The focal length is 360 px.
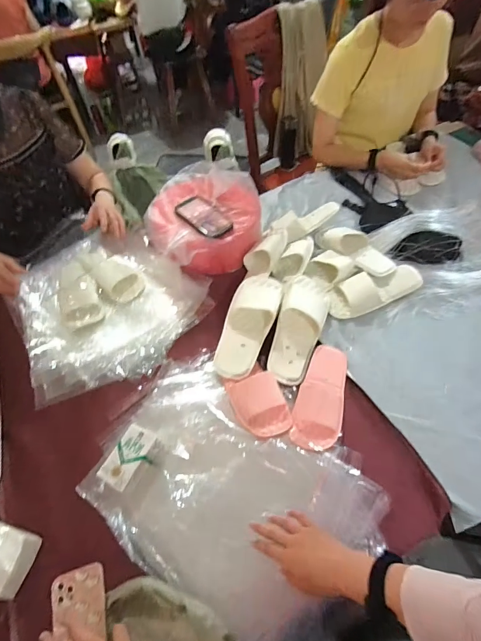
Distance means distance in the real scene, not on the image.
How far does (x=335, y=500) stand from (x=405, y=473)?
157 millimetres

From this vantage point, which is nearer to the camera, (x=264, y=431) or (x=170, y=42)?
(x=264, y=431)

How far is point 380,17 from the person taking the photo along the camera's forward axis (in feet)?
2.977

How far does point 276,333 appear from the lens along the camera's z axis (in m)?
0.786

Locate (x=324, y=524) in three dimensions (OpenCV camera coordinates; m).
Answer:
(0.142, 0.346, 0.602)

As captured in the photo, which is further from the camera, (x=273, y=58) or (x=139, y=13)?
(x=139, y=13)

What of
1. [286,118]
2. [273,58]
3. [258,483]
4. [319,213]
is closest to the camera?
[258,483]

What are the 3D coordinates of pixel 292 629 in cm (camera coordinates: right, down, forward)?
(7.9, 46.5, 53.4)

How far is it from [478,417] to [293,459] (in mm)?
370

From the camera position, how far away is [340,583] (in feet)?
1.440

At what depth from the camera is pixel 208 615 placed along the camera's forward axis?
0.495m

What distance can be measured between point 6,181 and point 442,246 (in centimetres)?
111.2

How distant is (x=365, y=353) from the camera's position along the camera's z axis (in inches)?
31.33

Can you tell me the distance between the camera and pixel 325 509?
61.4 cm

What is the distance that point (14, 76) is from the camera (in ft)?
6.108

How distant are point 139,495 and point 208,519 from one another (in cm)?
13.5

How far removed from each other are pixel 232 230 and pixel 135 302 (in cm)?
29.7

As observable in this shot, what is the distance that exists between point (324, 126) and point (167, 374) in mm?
894

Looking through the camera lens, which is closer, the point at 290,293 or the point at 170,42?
the point at 290,293

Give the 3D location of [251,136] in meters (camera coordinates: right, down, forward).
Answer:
(0.043, -0.729, 1.407)

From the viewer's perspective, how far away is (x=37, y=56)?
182.0 cm

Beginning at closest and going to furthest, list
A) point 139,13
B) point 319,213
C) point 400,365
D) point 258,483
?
point 258,483 < point 400,365 < point 319,213 < point 139,13

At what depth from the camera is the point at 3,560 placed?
55.4cm
